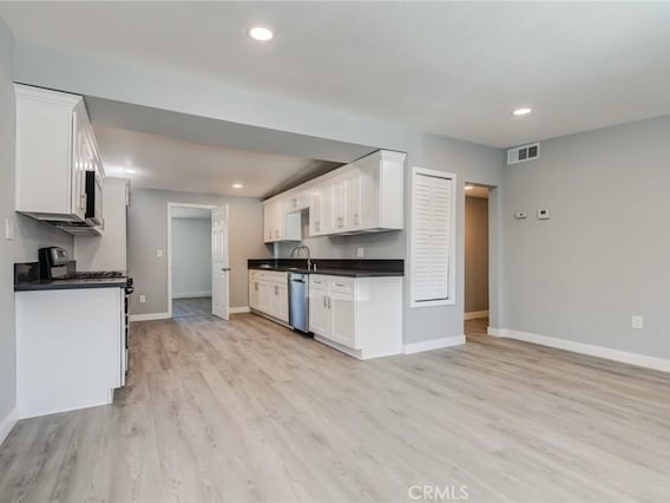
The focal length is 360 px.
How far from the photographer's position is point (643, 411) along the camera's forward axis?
264 cm

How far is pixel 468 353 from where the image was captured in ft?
13.5

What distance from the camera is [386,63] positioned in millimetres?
2638

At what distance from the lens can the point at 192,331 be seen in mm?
5281

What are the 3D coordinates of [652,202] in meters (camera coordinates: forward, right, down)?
(3.72, 3.16, -0.49)

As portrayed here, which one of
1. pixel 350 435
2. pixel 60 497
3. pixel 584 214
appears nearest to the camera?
pixel 60 497

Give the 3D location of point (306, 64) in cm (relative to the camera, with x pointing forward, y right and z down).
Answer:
(262, -21, -136)

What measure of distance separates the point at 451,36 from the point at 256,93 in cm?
159

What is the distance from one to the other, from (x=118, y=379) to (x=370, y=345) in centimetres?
237

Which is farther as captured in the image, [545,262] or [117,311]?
[545,262]

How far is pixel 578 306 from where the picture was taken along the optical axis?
4262mm

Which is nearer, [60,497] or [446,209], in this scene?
[60,497]

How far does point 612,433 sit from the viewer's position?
2289 millimetres

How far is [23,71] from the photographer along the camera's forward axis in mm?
2305

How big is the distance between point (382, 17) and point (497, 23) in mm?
691

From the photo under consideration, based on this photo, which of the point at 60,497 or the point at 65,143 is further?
the point at 65,143

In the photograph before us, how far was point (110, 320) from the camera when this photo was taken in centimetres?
259

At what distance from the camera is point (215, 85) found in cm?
291

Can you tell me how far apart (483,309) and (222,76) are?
230 inches

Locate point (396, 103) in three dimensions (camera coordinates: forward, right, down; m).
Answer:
(3.36, 0.57, -1.36)

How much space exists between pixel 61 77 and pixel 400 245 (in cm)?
336

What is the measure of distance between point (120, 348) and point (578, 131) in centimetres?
506

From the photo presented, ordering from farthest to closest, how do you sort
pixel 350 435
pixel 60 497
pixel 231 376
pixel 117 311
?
pixel 231 376 > pixel 117 311 > pixel 350 435 > pixel 60 497
